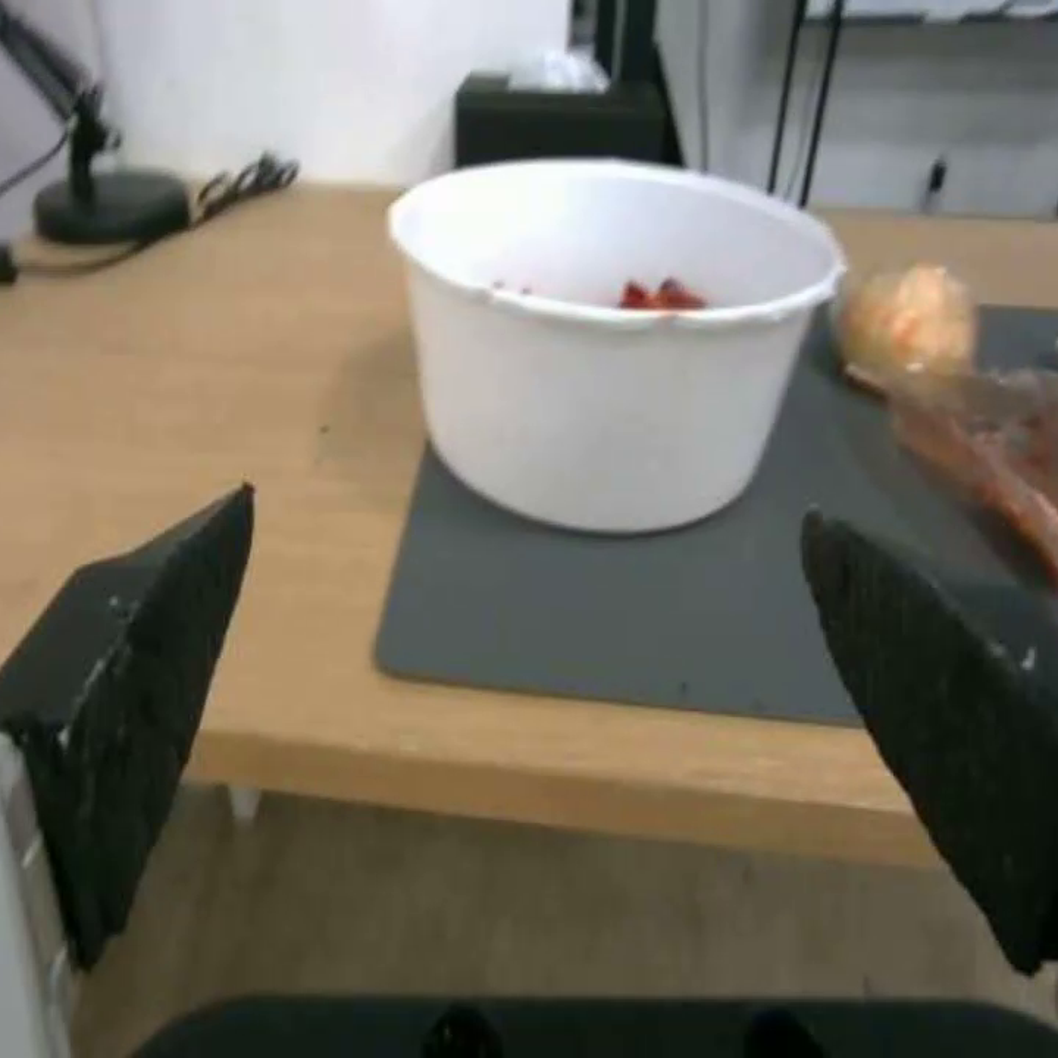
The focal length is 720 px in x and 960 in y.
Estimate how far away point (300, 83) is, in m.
0.800
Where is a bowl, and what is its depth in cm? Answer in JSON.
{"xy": [595, 416], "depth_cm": 31.5}
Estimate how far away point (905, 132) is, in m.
2.695
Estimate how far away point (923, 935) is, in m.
1.076
